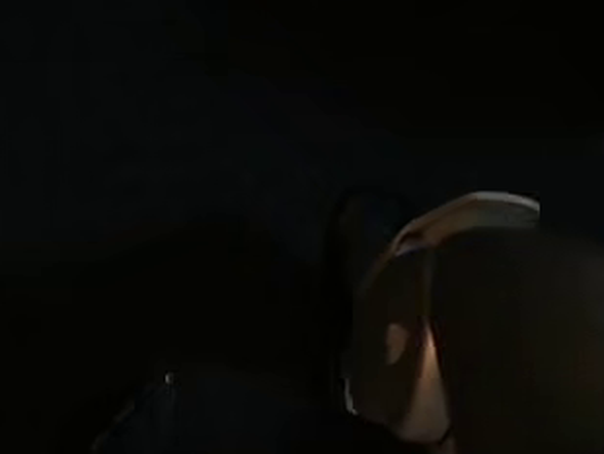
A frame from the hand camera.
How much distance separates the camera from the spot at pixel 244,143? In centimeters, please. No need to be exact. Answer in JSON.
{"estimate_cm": 63}

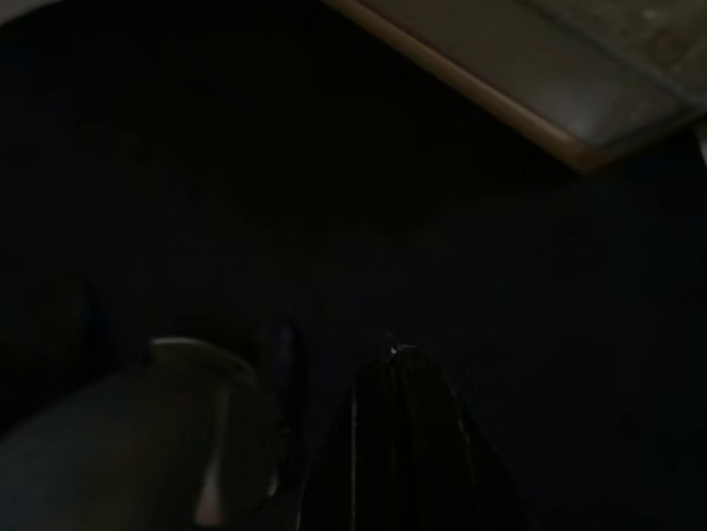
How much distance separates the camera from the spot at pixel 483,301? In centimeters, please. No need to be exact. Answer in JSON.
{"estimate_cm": 61}

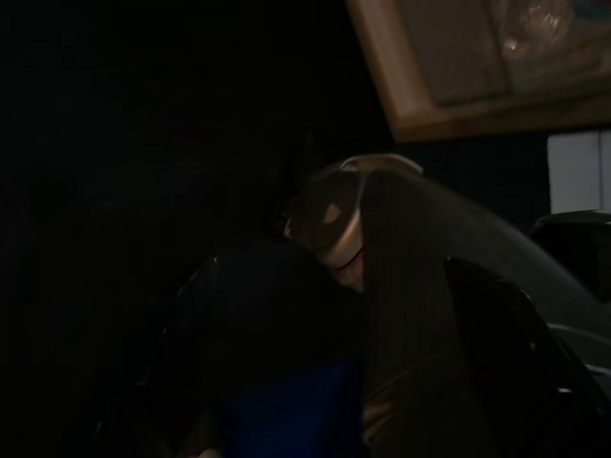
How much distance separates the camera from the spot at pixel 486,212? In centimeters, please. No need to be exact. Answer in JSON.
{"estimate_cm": 20}

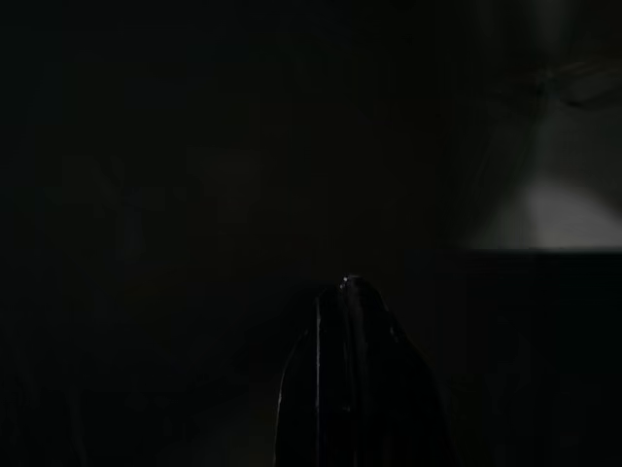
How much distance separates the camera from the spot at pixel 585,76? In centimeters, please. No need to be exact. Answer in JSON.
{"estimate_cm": 82}

